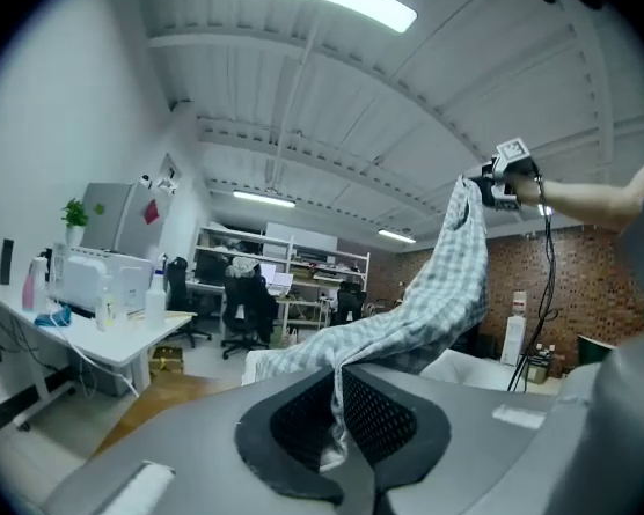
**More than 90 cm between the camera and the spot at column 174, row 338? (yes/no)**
Yes.

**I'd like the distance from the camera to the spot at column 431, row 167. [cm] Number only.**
217.1

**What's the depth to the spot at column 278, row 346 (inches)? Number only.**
93.4

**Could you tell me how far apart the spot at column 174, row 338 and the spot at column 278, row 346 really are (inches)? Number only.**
59.5

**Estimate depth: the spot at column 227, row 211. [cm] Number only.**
383.6

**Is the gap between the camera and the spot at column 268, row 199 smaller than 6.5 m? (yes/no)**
Yes.

